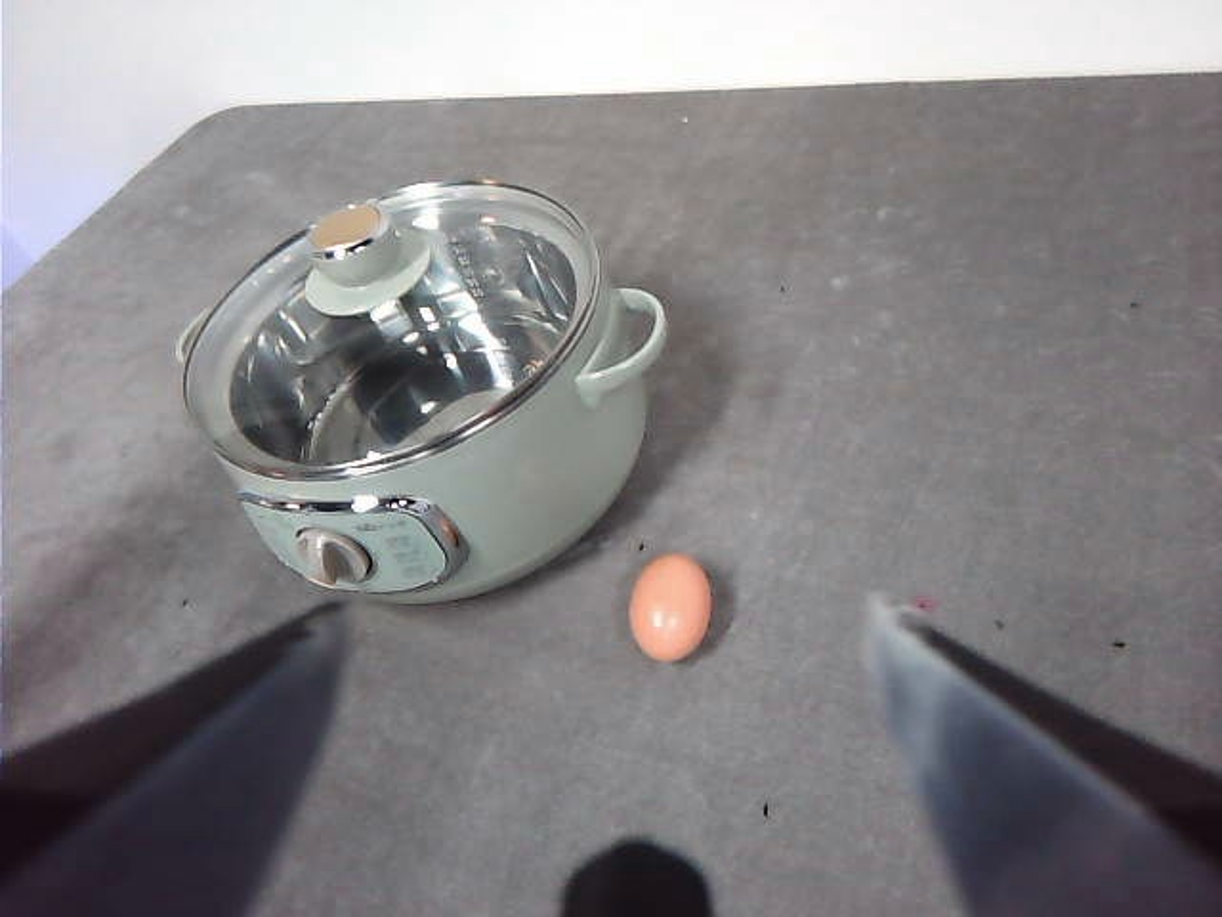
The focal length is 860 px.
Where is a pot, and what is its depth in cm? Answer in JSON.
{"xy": [413, 392], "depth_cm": 57.9}
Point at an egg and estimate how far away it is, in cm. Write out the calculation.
Position in the image: (673, 593)
Edge pixels: (671, 554), (671, 660)
Span in the image = 660 - 554 = 106 px
Real span ≈ 5.4 cm
Depth = focal length * real span / span in the image = 860 * 5.4 / 106 = 43.8 cm
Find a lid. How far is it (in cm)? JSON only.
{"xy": [354, 373], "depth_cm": 55.8}
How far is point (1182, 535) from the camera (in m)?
0.438
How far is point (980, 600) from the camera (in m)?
0.439
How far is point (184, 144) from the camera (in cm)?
101.6
